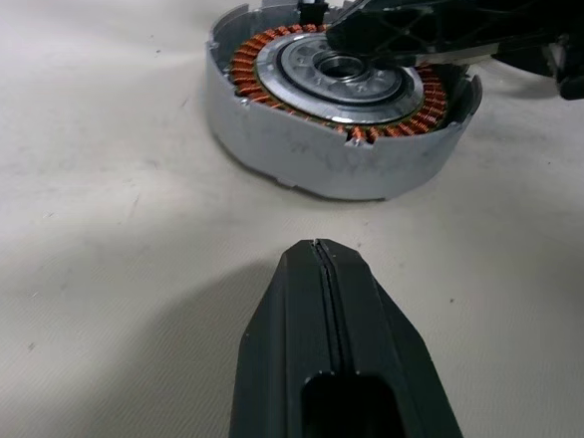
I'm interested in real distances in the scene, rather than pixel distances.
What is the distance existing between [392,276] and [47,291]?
78mm

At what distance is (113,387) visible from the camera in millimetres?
71

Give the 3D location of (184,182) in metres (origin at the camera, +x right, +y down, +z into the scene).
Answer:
(-0.030, -0.010, 0.107)

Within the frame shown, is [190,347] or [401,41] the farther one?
[401,41]

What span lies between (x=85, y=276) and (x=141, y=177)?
0.032m

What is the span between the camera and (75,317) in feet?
0.260

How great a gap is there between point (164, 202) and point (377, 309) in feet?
0.208

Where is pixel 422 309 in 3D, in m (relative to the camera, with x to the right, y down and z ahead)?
(0.030, 0.021, 0.090)

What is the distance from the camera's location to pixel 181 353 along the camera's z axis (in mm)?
76

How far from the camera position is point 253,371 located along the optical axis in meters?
0.060

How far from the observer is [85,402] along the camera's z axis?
69 mm

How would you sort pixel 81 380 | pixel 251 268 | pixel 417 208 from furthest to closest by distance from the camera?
pixel 417 208 > pixel 251 268 > pixel 81 380

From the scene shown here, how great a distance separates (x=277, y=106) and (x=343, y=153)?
2.5 centimetres

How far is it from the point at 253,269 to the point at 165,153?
4.7 centimetres

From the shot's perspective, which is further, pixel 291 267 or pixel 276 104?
pixel 276 104

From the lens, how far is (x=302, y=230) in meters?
0.103

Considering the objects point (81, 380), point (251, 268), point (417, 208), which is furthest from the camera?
point (417, 208)

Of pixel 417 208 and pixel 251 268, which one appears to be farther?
pixel 417 208

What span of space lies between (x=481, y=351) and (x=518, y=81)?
5.05 inches

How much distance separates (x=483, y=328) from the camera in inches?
3.50

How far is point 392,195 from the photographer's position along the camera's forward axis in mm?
110

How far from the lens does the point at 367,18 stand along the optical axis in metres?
0.103

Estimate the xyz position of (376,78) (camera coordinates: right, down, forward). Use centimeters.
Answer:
(2.5, -4.2, 11.6)
